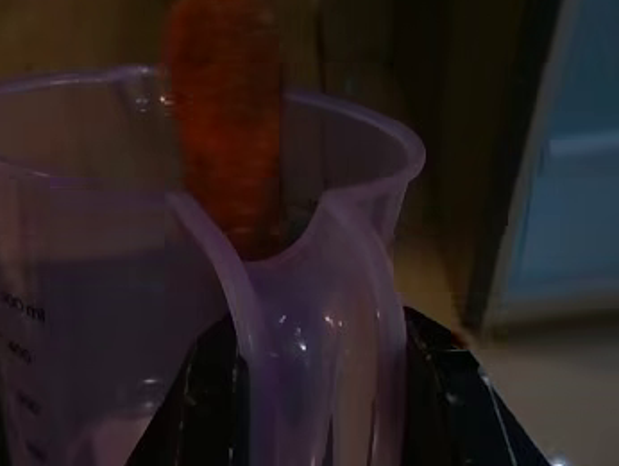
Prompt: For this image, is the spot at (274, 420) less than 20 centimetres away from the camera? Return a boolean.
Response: true

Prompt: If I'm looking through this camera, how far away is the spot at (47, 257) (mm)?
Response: 121 millimetres

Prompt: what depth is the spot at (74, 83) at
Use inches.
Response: 6.1 inches

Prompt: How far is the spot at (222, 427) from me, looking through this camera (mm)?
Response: 76 millimetres

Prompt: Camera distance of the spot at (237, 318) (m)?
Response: 0.094 metres

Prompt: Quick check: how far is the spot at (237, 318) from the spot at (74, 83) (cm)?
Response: 8.4 centimetres

